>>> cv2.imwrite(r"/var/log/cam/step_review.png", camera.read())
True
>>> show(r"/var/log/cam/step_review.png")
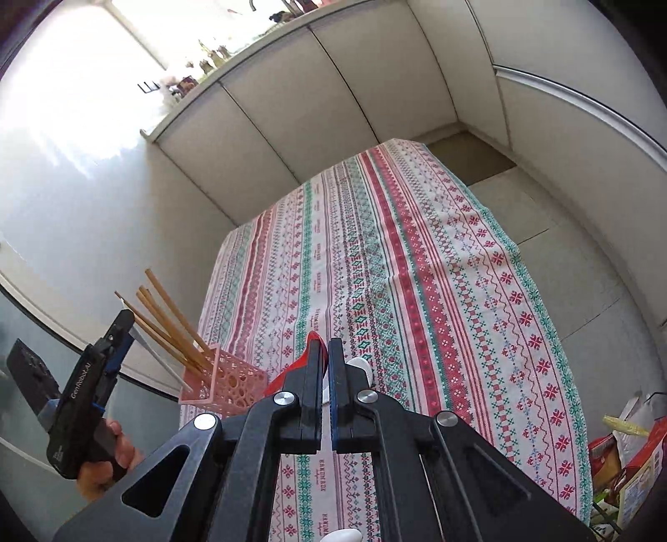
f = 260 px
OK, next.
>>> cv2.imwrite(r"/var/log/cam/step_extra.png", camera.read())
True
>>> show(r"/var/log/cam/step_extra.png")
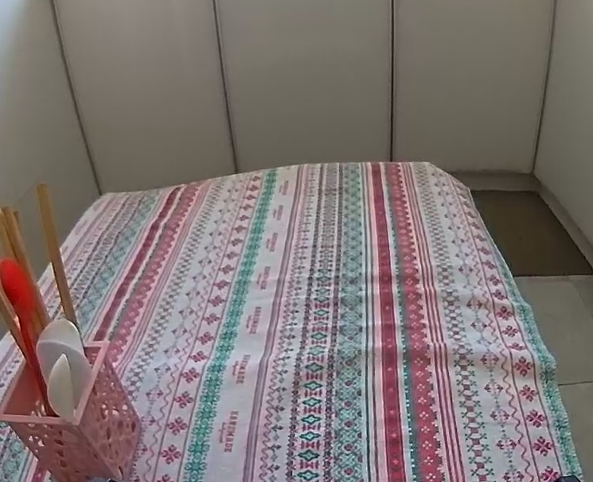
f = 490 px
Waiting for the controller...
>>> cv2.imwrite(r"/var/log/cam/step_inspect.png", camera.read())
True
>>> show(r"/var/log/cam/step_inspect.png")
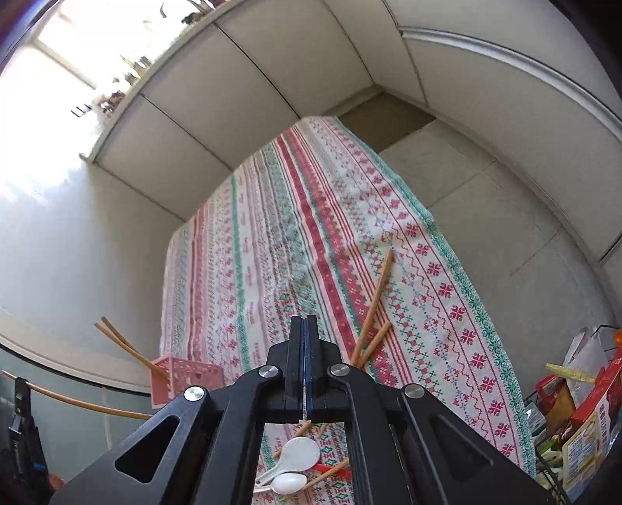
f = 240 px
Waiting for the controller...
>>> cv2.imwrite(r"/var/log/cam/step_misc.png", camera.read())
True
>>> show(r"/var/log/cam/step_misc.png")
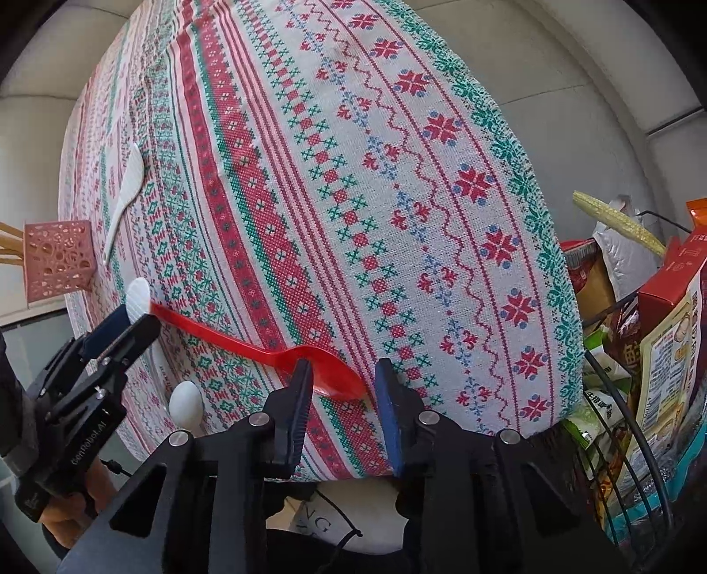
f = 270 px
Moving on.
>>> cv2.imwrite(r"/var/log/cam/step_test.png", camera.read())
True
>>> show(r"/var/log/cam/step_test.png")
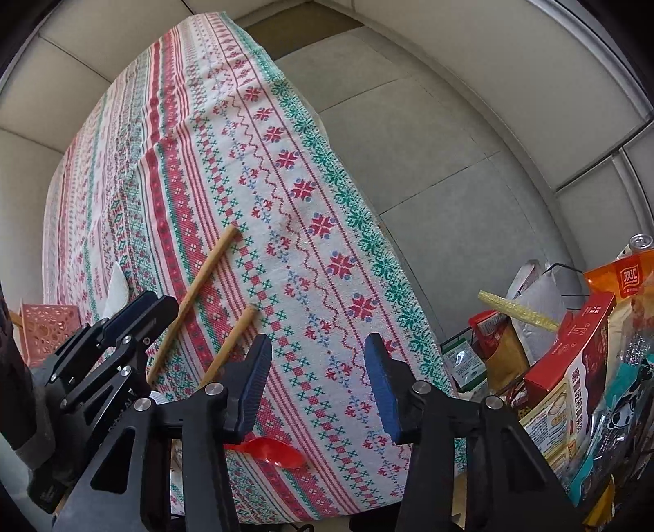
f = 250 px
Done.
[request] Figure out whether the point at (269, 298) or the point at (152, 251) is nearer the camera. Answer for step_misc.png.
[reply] The point at (269, 298)
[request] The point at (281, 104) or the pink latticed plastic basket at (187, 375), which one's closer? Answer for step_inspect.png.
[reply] The pink latticed plastic basket at (187, 375)
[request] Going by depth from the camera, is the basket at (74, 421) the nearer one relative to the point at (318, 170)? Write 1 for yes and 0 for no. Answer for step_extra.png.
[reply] 1
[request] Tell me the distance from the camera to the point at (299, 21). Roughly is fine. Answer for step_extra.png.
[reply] Approx. 43 inches
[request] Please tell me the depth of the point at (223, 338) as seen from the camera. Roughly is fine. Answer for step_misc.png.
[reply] Approx. 6 inches
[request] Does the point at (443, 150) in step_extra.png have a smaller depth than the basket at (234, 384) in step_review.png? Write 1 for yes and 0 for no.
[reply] 0
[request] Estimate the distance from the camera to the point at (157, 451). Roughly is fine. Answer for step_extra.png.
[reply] Approx. 15 inches
